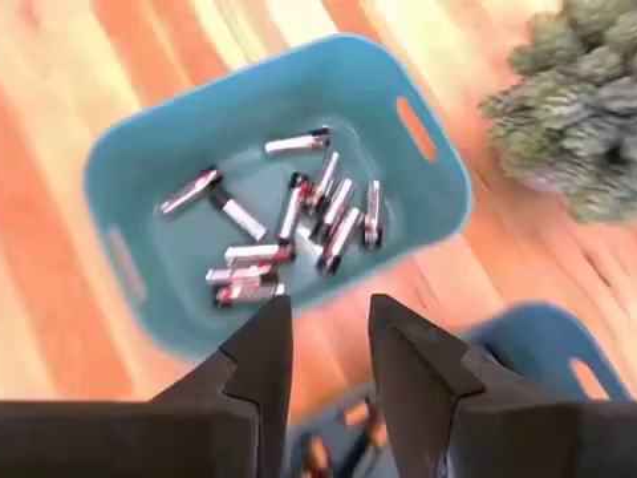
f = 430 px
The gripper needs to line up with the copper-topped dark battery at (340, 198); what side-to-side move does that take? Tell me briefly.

1.2 inches to the right, more or less.

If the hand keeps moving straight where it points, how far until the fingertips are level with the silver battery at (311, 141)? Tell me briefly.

9.2 inches along the approach axis.

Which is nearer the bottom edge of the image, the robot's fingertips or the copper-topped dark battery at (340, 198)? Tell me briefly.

The robot's fingertips are closer to the bottom edge than the copper-topped dark battery at (340, 198).

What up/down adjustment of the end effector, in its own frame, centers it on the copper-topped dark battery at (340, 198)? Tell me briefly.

It's 1.0 inches down in the gripper's frame.

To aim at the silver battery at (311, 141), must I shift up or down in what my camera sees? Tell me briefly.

Up, in the image.

